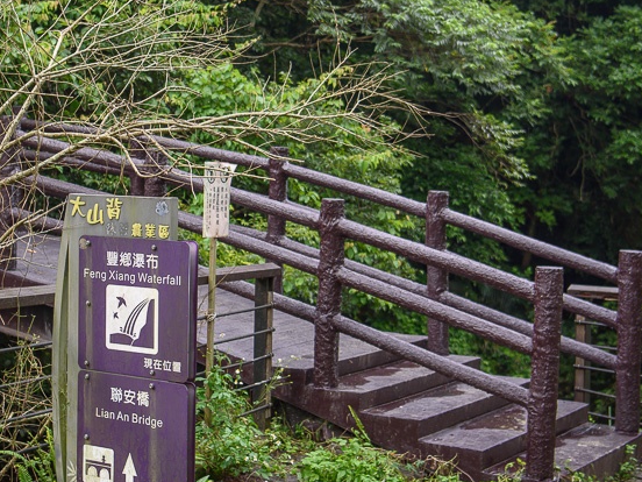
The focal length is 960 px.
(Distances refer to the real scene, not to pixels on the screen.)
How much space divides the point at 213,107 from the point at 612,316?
15.3 ft

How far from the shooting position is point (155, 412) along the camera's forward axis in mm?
3732

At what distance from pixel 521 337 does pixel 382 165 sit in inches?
285

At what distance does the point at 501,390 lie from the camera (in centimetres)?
581

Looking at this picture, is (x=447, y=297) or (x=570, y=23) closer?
(x=447, y=297)

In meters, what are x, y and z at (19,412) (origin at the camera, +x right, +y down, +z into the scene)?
(-1.47, 0.84, 4.60)

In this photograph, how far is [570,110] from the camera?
1785cm

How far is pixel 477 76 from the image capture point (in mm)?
13047

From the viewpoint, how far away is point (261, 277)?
6.05 meters

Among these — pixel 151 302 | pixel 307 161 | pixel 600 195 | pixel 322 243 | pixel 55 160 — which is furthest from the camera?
pixel 600 195

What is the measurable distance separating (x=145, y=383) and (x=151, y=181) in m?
3.64

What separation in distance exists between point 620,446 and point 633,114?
1209cm

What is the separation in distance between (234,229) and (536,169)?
40.3 feet

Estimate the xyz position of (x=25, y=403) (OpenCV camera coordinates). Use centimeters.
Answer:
(-149, 82, 476)

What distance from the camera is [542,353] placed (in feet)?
18.0

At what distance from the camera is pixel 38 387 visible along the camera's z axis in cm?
489

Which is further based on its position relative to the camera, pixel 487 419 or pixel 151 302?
pixel 487 419

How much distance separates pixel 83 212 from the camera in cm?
386

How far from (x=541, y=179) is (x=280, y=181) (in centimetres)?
1183

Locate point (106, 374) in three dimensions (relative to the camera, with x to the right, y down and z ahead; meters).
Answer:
(-0.87, 0.54, 3.83)

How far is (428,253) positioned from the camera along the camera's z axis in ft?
20.0

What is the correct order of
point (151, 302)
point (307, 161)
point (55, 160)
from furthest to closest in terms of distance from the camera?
1. point (307, 161)
2. point (55, 160)
3. point (151, 302)

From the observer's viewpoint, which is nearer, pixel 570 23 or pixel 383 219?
pixel 383 219
